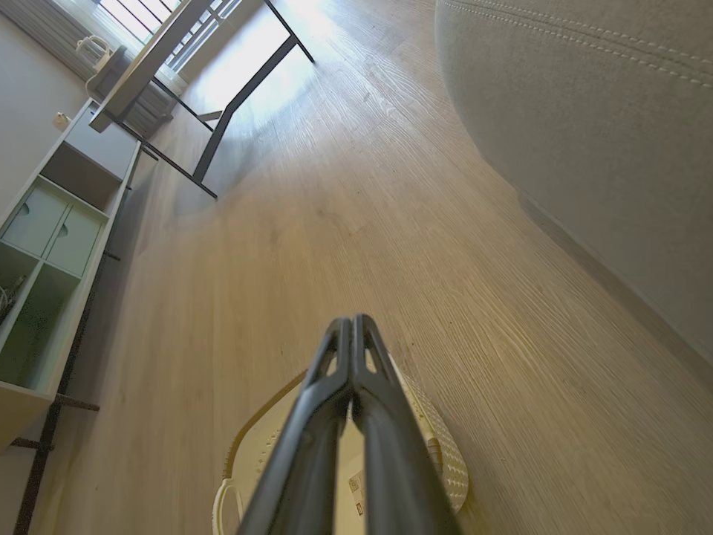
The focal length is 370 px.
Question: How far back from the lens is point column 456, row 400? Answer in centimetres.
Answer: approximately 52.1 centimetres

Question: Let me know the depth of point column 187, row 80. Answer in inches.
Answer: approximately 122.8 inches

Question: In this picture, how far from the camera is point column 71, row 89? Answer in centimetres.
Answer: approximately 260.0 centimetres

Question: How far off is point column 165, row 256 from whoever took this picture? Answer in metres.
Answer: approximately 1.490 metres

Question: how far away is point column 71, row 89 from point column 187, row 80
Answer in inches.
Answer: approximately 34.6 inches

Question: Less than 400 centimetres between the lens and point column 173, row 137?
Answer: yep

